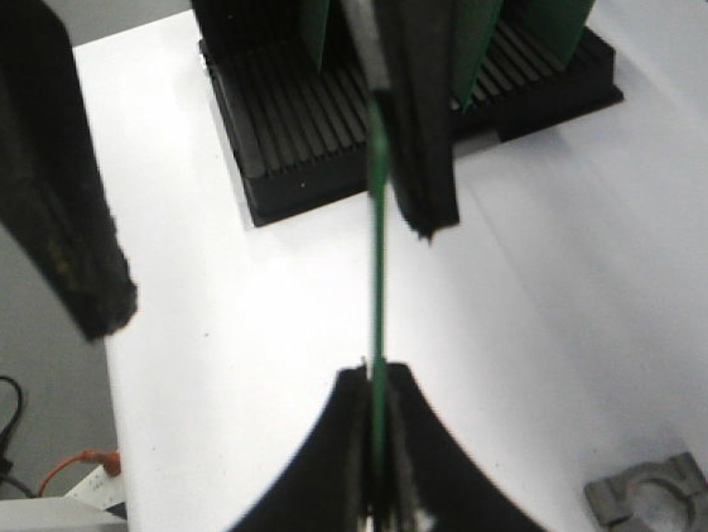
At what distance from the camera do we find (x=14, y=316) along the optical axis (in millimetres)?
1292

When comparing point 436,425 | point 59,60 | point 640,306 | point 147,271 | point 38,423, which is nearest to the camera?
point 436,425

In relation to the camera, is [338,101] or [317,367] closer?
[317,367]

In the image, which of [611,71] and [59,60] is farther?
[611,71]

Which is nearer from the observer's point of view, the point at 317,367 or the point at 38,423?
the point at 317,367

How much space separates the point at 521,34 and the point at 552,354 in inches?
8.93

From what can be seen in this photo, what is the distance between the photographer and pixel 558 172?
0.40 meters

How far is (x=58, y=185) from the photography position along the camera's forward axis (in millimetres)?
102

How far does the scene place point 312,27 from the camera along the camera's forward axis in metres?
0.44

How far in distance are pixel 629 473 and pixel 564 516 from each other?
36 mm

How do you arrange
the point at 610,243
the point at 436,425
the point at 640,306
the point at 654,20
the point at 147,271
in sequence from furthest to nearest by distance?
the point at 654,20
the point at 147,271
the point at 610,243
the point at 640,306
the point at 436,425

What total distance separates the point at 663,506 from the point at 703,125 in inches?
9.73

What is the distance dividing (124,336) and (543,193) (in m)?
0.27

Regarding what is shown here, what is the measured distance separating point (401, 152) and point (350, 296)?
271 mm

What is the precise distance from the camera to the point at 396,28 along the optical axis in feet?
0.31

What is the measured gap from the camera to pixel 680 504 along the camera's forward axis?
0.29 meters

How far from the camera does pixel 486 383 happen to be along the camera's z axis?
1.093ft

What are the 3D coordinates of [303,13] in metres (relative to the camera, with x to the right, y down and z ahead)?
(-0.038, -0.188, 0.460)

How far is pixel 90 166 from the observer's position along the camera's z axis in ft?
0.39

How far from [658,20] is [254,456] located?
0.42 meters

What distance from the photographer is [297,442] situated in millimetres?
330

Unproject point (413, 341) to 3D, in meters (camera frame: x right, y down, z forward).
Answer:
(0.033, 0.043, 0.351)

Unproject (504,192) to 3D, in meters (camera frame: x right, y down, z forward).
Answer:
(0.096, -0.047, 0.396)
